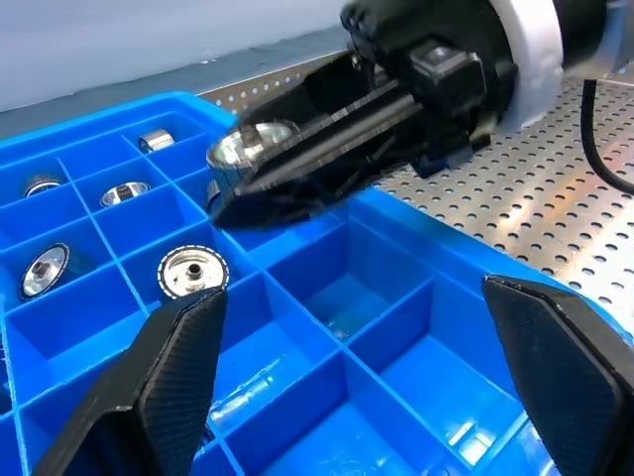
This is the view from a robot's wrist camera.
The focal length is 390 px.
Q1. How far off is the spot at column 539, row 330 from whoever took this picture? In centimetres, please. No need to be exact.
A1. Roughly 8 centimetres.

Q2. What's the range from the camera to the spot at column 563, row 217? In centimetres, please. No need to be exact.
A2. That's 28 centimetres.

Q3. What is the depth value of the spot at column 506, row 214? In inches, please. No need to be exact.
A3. Somewhere near 11 inches.

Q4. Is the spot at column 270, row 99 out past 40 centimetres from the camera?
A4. no

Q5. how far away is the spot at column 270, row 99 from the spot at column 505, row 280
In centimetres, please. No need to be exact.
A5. I'd say 12 centimetres.

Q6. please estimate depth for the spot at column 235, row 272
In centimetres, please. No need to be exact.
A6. Looks like 21 centimetres.

